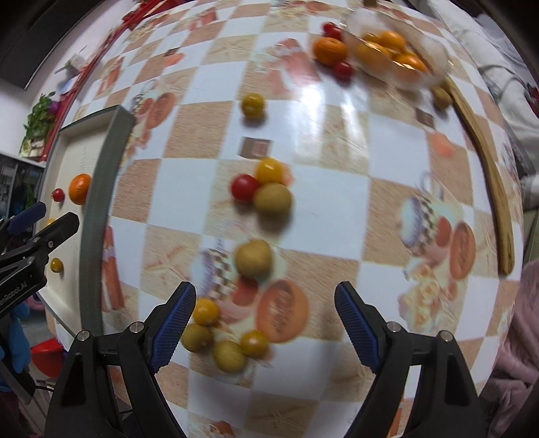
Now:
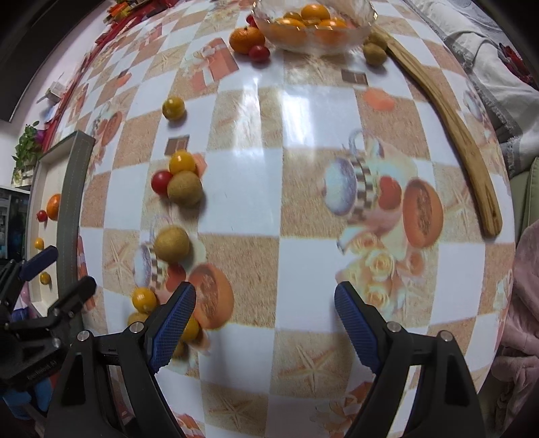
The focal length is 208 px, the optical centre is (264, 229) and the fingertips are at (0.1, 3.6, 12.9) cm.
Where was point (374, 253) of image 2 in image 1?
[427, 281]
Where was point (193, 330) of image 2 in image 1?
[258, 343]
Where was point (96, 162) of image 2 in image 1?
[137, 146]
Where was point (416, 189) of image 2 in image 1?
[461, 230]
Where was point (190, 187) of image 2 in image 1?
[286, 202]
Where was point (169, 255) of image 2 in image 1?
[253, 270]
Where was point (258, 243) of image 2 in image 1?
[340, 265]
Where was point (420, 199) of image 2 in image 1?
[462, 239]
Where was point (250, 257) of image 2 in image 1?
[331, 278]
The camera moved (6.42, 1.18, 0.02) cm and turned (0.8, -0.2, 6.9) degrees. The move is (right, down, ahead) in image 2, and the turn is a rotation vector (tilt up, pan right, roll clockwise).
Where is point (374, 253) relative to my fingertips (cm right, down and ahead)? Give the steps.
Match in image 1: (427, 281)
Lens distortion: too large to triangulate
Depth by eye ≈ 12.8 cm
Right of the camera ≈ 7.6 cm
Down from the camera ≈ 1.6 cm
From the fingertips = (right, down, depth) − fingertips = (7.6, 1.6, 12.8) − (0.1, 3.6, 12.9) = (7.5, -2.0, -0.1) cm
Between the fingers? no
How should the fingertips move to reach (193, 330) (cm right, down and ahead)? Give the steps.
Match in image 1: (258, 343)
Lens distortion: too large to triangulate
Depth by eye ≈ 13.6 cm
Right of the camera ≈ -5.3 cm
Down from the camera ≈ 7.6 cm
From the fingertips = (right, down, depth) − fingertips = (-5.3, 7.6, 13.6) − (0.1, 3.6, 12.9) = (-5.4, 4.0, 0.7) cm
Between the fingers? no
